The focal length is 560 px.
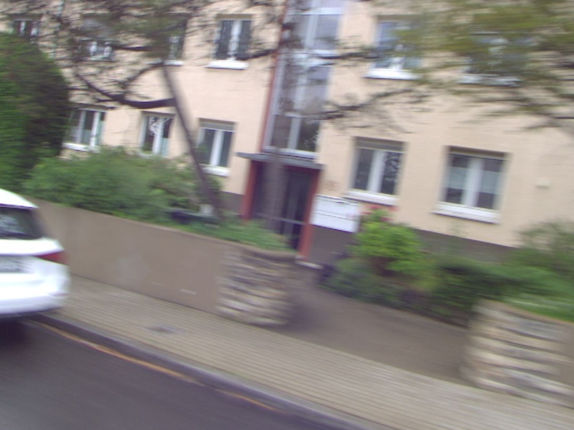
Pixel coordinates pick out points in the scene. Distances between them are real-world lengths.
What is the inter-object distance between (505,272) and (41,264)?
23.5 feet

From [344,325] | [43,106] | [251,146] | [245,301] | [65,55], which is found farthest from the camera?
[251,146]

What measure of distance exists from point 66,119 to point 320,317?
5842mm

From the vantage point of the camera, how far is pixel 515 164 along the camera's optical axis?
1179 centimetres

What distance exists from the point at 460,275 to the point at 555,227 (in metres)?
2.17

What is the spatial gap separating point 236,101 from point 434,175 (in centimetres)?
553

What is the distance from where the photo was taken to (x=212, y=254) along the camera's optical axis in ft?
23.5

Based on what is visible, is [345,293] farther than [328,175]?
No

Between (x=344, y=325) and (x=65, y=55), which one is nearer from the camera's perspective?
(x=344, y=325)

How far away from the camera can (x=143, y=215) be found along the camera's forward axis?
828 cm

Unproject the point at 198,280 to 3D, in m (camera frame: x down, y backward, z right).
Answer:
(0.83, -7.25, -1.16)

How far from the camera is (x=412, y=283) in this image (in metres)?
10.3

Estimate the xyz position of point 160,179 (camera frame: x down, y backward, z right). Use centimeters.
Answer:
(-76, -1198, -277)

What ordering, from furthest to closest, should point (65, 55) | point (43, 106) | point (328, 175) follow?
point (328, 175), point (43, 106), point (65, 55)

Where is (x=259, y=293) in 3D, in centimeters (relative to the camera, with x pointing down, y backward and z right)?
(93, -679, -35)

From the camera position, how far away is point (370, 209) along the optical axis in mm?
12438

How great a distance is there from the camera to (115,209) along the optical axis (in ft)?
27.7

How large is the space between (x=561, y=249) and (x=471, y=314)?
2.31 m

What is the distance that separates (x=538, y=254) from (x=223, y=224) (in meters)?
5.88

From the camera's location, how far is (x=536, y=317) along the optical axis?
5345 millimetres

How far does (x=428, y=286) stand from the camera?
10.3 metres

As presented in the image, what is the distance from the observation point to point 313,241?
44.7 ft

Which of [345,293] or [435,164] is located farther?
[435,164]
